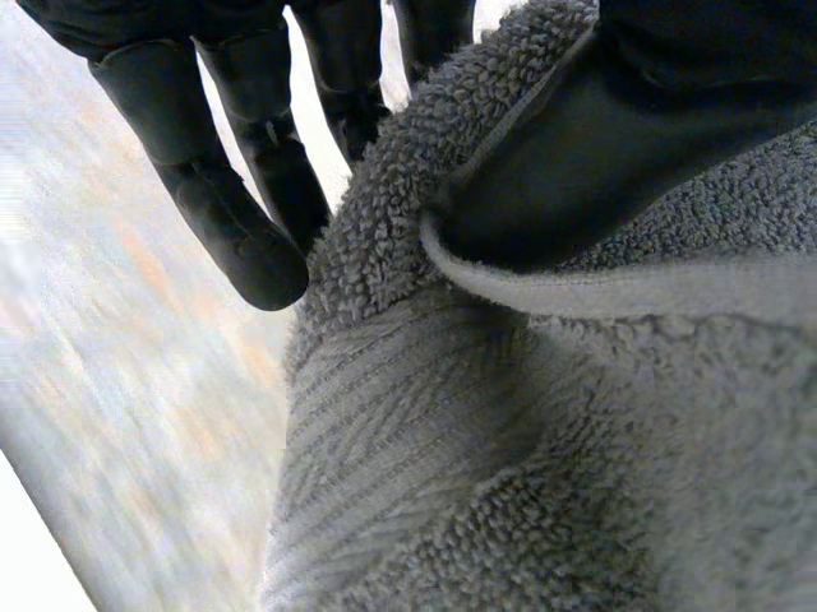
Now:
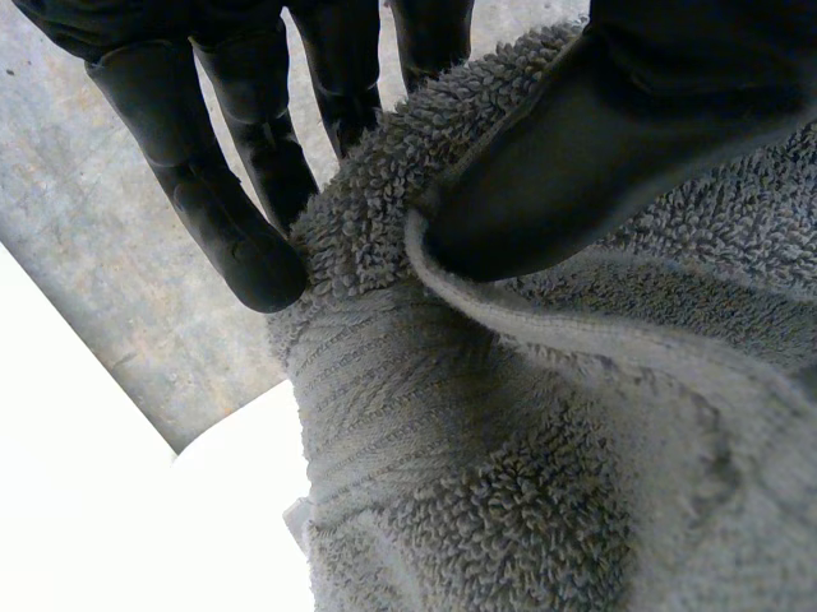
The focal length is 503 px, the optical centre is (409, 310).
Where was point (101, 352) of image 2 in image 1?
out of view
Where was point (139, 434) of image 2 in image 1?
out of view
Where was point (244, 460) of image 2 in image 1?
out of view
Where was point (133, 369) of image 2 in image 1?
out of view
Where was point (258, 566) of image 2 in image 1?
out of view
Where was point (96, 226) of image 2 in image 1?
[202, 580]
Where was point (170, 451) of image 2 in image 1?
out of view
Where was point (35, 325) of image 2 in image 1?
out of view
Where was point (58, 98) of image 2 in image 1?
[176, 441]
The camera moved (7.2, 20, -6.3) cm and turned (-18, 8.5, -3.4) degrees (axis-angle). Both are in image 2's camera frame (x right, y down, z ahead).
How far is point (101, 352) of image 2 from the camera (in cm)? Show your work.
Match in image 1: out of view, so can't triangulate
Depth ≈ 62.5 cm
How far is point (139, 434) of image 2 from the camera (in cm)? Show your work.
Match in image 1: out of view, so can't triangulate
Depth ≈ 60.7 cm
